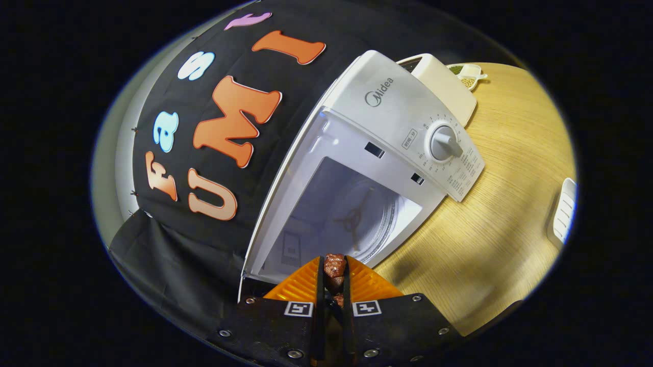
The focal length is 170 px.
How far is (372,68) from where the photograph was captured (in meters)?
0.090

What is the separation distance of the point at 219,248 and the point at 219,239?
6.8 centimetres

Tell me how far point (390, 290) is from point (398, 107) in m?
0.149

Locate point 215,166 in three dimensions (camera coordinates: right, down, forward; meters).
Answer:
(-0.501, -0.118, 0.592)

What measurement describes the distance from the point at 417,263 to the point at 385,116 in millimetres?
250

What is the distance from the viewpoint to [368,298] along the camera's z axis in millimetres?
74

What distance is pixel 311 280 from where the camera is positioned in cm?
9.6

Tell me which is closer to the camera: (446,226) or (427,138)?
(427,138)

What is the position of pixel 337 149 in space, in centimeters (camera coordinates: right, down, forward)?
(0.6, -4.4, 15.3)

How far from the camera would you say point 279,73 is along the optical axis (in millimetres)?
432

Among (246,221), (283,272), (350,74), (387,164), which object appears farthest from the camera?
(246,221)

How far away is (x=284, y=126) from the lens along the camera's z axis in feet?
1.825

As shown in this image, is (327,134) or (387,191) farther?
(387,191)

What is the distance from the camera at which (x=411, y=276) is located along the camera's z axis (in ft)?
0.710

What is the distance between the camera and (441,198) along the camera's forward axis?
211 millimetres

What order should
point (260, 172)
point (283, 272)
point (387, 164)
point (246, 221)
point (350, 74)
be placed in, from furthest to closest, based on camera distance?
point (246, 221) > point (260, 172) > point (283, 272) > point (387, 164) > point (350, 74)

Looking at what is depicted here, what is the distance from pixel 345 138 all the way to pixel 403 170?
0.265 feet

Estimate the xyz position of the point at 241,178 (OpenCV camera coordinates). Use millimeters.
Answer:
(-387, -57, 646)

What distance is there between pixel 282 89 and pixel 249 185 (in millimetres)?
468

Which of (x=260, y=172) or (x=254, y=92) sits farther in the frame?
(x=260, y=172)

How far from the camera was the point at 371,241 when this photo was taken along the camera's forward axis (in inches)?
11.16

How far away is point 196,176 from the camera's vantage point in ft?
1.957

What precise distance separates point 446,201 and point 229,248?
3.709 feet
